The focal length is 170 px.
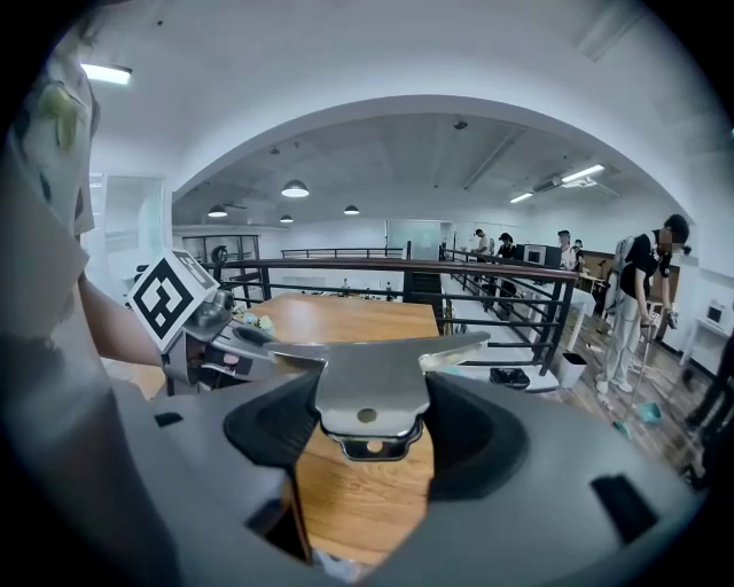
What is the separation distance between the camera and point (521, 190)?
395.8 centimetres

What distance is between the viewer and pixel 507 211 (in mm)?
4712

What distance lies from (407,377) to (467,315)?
2.75 meters

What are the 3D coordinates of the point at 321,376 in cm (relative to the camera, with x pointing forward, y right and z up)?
(8.4, -2.6, -4.6)

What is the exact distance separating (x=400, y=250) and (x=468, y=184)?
3186mm

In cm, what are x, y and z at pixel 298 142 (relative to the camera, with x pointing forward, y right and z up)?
(276.5, -149.9, 302.8)

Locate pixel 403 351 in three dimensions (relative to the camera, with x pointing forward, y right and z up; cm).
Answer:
(9.9, 1.9, -3.7)

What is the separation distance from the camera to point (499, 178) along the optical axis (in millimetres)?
3721

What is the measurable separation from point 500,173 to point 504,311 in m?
3.83

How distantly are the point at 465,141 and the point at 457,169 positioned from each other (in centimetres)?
129.2

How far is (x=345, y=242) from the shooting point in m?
6.41

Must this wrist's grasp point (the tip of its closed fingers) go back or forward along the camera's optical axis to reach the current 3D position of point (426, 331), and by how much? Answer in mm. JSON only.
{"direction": "forward", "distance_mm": 565}

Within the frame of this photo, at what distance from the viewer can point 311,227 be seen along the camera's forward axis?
6310 millimetres

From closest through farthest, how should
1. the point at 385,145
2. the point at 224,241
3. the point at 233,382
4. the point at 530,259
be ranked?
the point at 233,382 → the point at 530,259 → the point at 385,145 → the point at 224,241

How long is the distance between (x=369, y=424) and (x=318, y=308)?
2.846 feet

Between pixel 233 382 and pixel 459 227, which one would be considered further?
pixel 459 227

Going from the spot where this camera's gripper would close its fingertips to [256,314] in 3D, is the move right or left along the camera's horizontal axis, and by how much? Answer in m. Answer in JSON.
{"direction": "left", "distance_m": 0.575}

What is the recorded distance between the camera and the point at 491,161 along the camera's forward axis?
303.6 centimetres

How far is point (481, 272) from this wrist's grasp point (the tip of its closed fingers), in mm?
1141

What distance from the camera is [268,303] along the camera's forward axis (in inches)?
36.98

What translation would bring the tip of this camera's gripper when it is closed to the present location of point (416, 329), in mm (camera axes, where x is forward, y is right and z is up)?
(581, 193, -111)

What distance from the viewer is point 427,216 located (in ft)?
18.16

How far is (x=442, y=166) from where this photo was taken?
3824 millimetres

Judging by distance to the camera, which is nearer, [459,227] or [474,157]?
[474,157]

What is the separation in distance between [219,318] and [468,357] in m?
0.23

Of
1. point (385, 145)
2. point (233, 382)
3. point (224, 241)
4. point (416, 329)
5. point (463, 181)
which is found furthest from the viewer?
point (224, 241)

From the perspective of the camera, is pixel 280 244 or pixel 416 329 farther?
pixel 280 244
